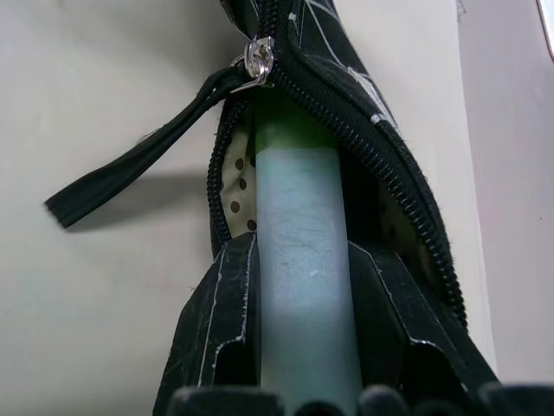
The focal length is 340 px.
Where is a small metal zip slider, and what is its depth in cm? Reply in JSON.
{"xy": [258, 58], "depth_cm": 8.5}
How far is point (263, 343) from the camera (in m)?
0.079
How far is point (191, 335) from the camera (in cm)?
6.1
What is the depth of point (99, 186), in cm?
11.6
